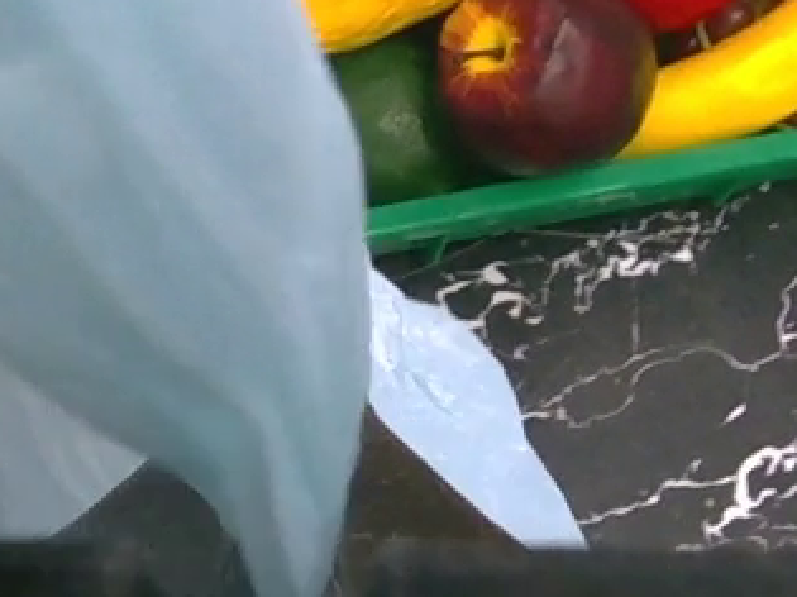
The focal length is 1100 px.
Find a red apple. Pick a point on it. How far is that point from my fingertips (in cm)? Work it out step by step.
Where the fingertips would meet: pixel (289, 352), depth ≈ 14.9 cm
Red apple: pixel (542, 49), depth ≈ 35.7 cm
Ahead = object depth − fingertip depth = 35.7 − 14.9 = 20.8 cm
Right of the fingertips ≈ 8.0 cm
Down from the fingertips ≈ -7.2 cm
Distance = √(ahead² + right² + down²) = √(20.8² + 8.0² + (-7.2)²) = 23.4 cm
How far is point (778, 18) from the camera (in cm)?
40.4
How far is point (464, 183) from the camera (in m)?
0.403
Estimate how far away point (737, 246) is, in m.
0.459
